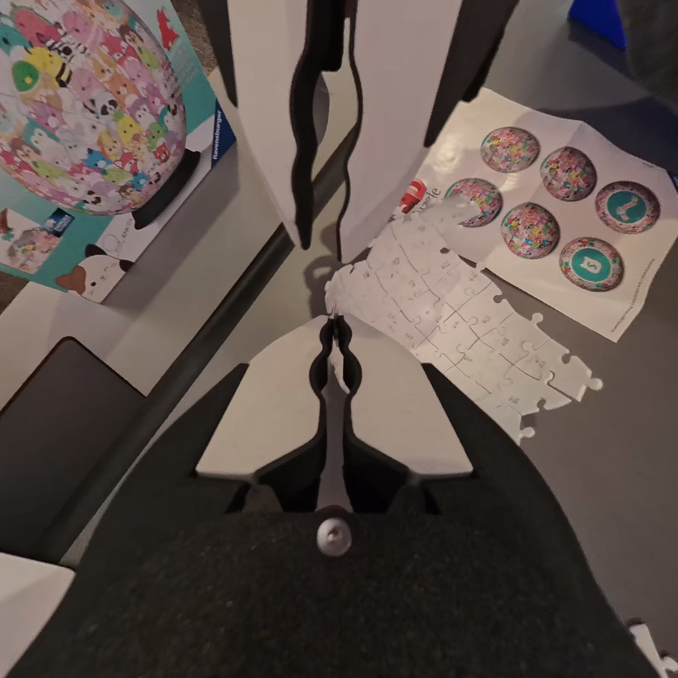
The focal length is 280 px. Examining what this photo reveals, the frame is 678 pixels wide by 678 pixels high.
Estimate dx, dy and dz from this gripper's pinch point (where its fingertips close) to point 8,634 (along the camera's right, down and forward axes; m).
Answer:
(-0.224, 0.212, 0.051)

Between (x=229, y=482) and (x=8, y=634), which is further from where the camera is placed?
(x=8, y=634)

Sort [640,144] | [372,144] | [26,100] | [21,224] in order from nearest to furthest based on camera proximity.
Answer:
1. [372,144]
2. [26,100]
3. [21,224]
4. [640,144]

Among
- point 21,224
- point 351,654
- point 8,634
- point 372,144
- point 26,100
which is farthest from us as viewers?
point 8,634

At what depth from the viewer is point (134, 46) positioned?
16.8cm

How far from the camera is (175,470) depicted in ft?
0.208

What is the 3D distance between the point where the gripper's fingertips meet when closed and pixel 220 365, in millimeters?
126

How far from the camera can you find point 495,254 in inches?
8.72

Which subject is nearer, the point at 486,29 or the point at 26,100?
the point at 486,29

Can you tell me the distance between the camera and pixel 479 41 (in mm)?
72

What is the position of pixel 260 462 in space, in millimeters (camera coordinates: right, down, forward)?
(-18, 28, 65)

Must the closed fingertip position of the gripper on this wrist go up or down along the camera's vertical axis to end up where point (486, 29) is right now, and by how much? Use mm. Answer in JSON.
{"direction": "up", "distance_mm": 67}

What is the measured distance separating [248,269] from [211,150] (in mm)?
112

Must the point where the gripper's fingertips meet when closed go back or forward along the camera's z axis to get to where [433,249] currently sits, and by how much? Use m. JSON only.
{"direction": "forward", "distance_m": 0.034}

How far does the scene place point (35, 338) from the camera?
0.240 m

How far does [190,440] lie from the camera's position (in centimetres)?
7.0

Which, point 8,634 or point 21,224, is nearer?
point 21,224

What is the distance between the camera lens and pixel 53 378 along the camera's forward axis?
232mm

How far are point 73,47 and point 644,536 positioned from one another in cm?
43.4

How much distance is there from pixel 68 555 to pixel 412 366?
11.28 inches

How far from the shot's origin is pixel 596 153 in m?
0.231

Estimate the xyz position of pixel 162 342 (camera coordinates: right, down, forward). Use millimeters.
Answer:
(-143, 3, 231)

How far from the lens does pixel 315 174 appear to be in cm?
24.9

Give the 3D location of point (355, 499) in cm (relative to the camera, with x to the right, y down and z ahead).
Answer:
(1.1, 11.1, 19.7)

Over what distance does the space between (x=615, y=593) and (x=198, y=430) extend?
0.877 feet

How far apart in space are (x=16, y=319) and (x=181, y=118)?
221mm

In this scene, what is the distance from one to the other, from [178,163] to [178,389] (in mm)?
181
